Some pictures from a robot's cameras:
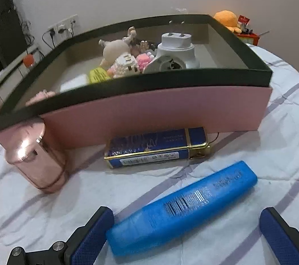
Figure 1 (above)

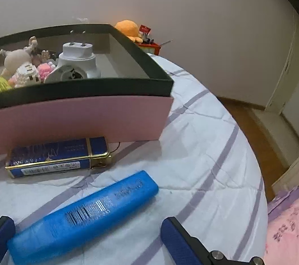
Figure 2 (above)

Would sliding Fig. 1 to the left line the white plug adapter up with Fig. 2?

Yes

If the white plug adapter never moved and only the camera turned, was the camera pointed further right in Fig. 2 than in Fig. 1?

Yes

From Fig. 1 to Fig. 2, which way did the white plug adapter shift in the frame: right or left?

Left

